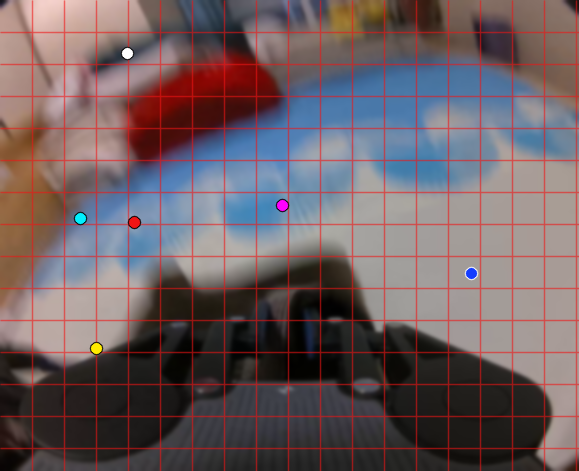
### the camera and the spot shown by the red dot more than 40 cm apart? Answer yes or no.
Yes

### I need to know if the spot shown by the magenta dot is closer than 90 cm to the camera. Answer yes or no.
Yes

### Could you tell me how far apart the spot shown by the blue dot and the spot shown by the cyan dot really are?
142 cm

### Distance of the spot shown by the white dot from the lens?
83 cm

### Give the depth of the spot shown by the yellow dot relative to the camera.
41 cm

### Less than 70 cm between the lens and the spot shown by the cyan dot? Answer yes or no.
No

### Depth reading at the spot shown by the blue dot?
27 cm

